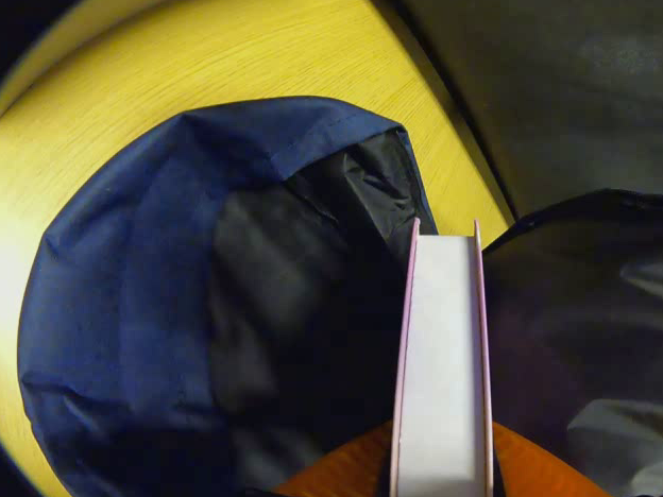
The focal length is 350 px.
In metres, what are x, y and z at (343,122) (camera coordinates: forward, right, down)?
(0.156, 0.002, -0.069)

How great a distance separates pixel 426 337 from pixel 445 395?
28 millimetres

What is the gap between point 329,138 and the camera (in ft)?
0.518

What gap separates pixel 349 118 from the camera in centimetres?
15.6

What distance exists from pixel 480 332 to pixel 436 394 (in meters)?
0.033

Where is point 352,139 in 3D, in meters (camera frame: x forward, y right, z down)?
(0.161, 0.007, -0.061)

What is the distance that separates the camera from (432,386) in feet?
0.354

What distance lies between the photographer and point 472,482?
0.249 feet

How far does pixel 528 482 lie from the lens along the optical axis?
2.54 inches

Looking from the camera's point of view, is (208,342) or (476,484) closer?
(476,484)

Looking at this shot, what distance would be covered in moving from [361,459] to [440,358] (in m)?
0.052

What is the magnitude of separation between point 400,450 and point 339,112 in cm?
16.2

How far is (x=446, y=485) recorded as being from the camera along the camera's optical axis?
3.07 inches

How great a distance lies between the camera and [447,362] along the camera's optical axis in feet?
0.371

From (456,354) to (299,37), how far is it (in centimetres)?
26.6

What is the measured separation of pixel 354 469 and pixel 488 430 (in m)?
0.047

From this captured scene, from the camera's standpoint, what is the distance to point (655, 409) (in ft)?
0.278

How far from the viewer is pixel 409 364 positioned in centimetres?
11.7

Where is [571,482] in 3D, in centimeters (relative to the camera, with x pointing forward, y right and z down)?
(5.8, 6.2, 7.9)
